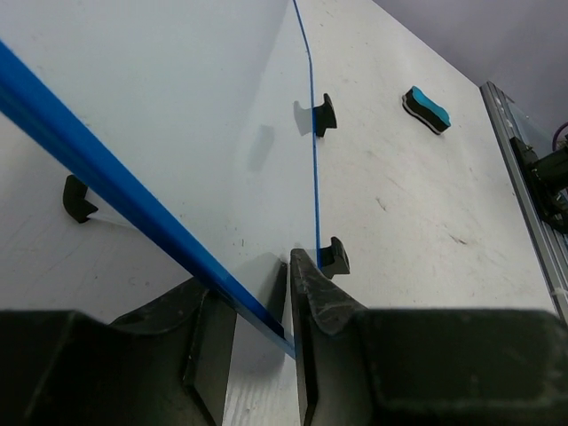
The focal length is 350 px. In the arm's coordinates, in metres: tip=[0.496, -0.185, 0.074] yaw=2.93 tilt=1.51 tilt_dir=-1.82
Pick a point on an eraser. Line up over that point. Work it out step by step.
Eraser: pixel (417, 104)
Spot straight below the gripper: (264, 255)
Offset right in the picture ≈ 0.240 m
Offset up in the picture ≈ 0.308 m
Picture right, in the arm's axes = (cos(yaw), sin(yaw)) = (cos(2.93), sin(2.93)) = (-0.978, 0.210)
Picture up, in the arm's axes = (-sin(yaw), cos(yaw)) = (-0.210, -0.978)
Move = offset right × picture right + offset up × picture up = 0.240 × (-0.978, 0.210) + 0.308 × (-0.210, -0.978) = (-0.299, -0.251) m
Goal = tip + move = (0.496, -0.185) + (-0.299, -0.251) = (0.197, -0.436) m
Length of the move = √((-0.299)² + (-0.251)²) = 0.390 m
Lined up before the move (within 0.02 m)? 0.390 ≥ 0.02, so no
